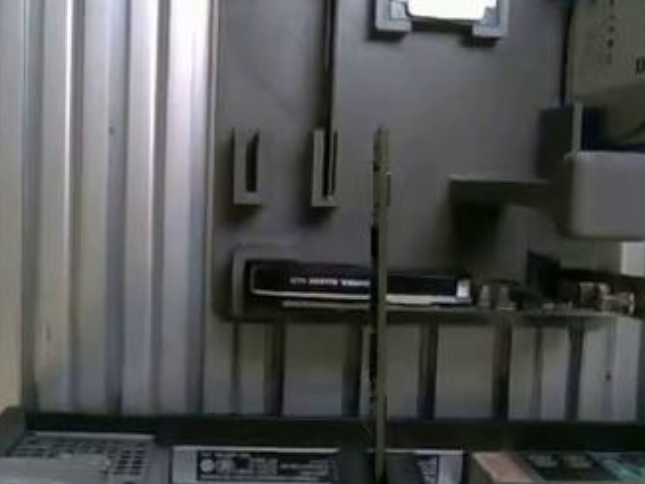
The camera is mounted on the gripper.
The grey tray at pixel (292, 78) sits 37.6 cm from the camera.
The estimated depth of point (441, 284) from the camera is 31.8 cm.
Point (626, 298) lies at roughly 32.5 cm from the camera.
